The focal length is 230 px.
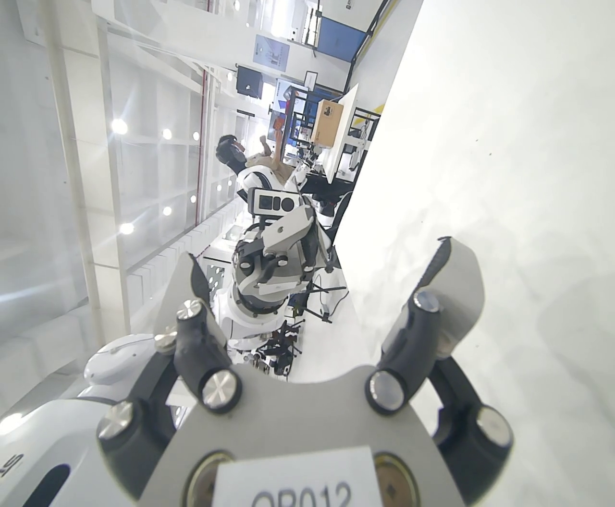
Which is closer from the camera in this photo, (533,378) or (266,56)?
(533,378)

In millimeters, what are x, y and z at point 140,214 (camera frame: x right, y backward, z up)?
(-3235, -3991, 520)

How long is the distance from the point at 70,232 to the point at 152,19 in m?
3.245

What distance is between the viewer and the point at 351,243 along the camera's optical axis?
1.624ft

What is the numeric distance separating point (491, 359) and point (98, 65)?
14.323 feet

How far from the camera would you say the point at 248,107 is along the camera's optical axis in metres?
4.920

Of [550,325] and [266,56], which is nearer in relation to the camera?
[550,325]

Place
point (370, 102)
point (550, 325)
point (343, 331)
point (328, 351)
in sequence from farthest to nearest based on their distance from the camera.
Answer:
point (370, 102) > point (328, 351) > point (343, 331) > point (550, 325)

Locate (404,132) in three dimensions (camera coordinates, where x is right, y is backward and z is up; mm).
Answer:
(156, -364, 184)

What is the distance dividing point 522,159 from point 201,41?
4.733 metres

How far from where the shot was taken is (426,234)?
0.249m

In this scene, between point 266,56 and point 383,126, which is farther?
point 266,56

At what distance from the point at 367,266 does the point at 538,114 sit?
0.271 m

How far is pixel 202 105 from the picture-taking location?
15.288 feet

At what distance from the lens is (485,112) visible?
8.15 inches

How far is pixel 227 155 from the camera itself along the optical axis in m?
1.690

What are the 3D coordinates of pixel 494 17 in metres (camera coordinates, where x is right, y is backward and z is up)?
(0.188, -0.223, 0.233)

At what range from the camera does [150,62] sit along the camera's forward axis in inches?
133.90

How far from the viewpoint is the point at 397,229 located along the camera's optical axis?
0.313 m

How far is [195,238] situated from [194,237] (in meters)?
0.056

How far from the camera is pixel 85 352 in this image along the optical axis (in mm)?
3672

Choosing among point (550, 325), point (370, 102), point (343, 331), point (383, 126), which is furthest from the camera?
point (370, 102)
